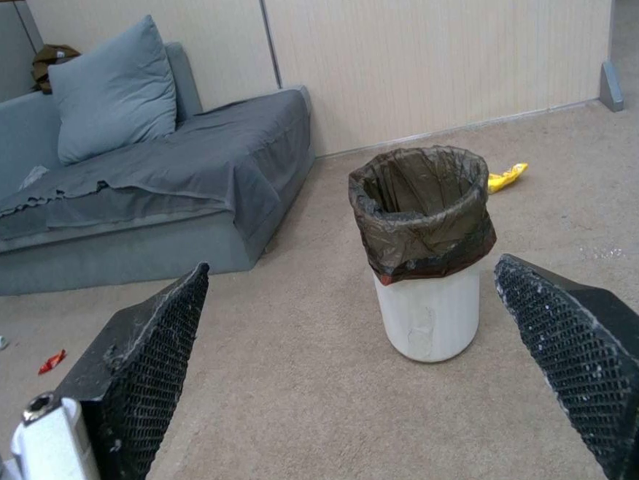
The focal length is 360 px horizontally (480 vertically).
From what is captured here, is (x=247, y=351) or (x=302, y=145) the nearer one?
(x=247, y=351)

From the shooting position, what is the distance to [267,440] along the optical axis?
66.0 cm

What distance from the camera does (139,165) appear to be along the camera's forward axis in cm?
121.9

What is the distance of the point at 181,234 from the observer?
46.45 inches

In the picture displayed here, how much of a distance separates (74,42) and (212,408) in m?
1.79

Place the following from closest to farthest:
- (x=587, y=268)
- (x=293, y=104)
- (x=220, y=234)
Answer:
(x=587, y=268), (x=220, y=234), (x=293, y=104)

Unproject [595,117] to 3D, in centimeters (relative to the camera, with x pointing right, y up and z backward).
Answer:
(102.9, 34.3, -130.8)

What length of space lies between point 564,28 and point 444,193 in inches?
40.14

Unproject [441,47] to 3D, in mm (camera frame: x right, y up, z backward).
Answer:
(495, 583, -1440)

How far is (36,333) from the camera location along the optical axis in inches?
47.39

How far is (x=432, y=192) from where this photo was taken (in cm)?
75.8

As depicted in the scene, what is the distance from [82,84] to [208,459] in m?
1.51

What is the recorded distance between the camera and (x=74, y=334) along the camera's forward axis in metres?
1.14

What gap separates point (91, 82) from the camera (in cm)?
156.9

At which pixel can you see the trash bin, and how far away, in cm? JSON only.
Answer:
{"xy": [429, 310], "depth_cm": 64.6}

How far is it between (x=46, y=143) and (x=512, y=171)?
200.4cm

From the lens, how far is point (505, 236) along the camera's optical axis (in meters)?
0.93

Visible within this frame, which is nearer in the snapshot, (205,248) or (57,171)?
(205,248)
